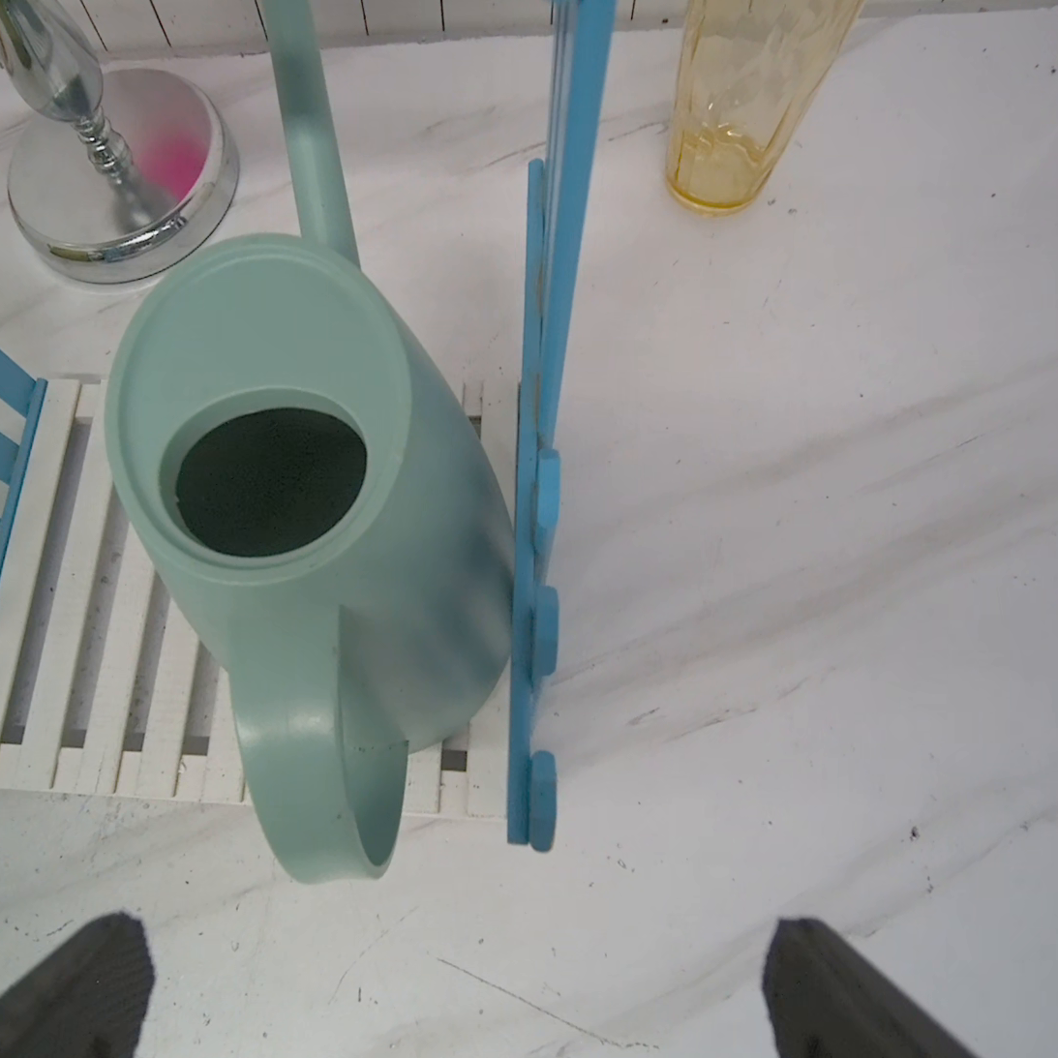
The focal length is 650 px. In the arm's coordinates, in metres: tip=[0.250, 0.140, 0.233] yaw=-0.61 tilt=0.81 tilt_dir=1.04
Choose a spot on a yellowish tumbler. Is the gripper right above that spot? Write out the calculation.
Yellowish tumbler: at (757, 45)
Going straight down, the gripper lands at: (503, 867)
Error right in the picture ≈ 0.124 m
Error up in the picture ≈ 0.336 m
Picture right, in the arm's axes = (cos(yaw), sin(yaw)) = (cos(-0.61), sin(-0.61)) = (0.820, -0.573)
Picture up, in the arm's axes = (-sin(yaw), cos(yaw)) = (0.573, 0.820)
Move = error right × picture right + error up × picture up = 0.124 × (0.820, -0.573) + 0.336 × (0.573, 0.820) = (0.294, 0.204) m
Target = tip + move = (0.250, 0.140) + (0.294, 0.204) = (0.544, 0.344) m
Length of the move = √(0.294² + 0.204²) = 0.358 m
Lined up (within 0.02 m)? 0.358 ≥ 0.02, so no
